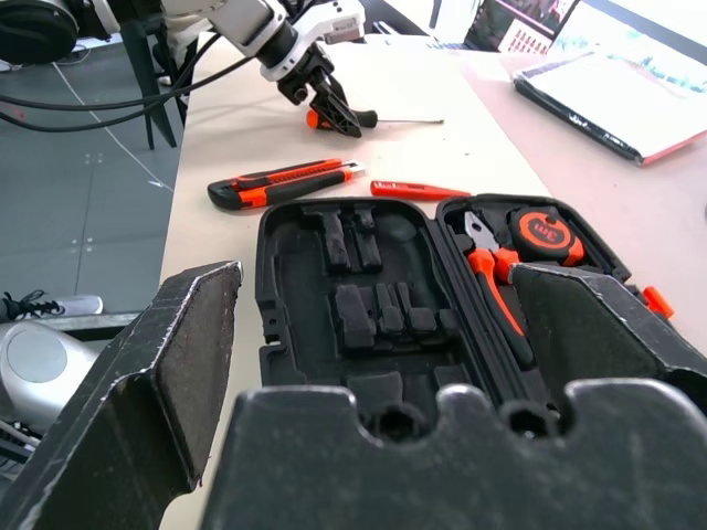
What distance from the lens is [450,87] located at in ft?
2.064

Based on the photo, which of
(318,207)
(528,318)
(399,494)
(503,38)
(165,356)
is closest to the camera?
(399,494)

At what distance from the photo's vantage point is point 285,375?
25.6 cm

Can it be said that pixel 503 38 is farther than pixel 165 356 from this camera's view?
Yes

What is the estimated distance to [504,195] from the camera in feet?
1.284

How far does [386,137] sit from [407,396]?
0.331 metres

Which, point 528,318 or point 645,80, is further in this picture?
point 645,80

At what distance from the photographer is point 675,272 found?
1.329ft

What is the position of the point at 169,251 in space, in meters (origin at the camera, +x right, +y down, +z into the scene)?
(-0.141, -0.009, 0.344)

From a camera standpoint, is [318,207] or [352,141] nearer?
[318,207]

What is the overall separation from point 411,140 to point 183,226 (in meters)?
0.277

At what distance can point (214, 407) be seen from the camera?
3.13 inches

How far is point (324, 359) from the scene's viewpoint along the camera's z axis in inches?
11.17

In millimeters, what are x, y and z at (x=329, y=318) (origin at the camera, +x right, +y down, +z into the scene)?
(-14, 38, 306)

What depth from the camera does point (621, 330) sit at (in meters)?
0.064

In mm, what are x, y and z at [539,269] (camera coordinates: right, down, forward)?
(39, 1, 89)

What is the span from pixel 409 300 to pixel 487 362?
6.7 centimetres

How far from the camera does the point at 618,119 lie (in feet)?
1.883

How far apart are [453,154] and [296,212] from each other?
23.1 centimetres

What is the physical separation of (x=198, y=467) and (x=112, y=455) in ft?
0.055

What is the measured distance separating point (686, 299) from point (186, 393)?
449 mm

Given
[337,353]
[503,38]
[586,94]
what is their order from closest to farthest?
[337,353] → [586,94] → [503,38]

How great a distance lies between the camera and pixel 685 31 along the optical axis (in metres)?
0.851
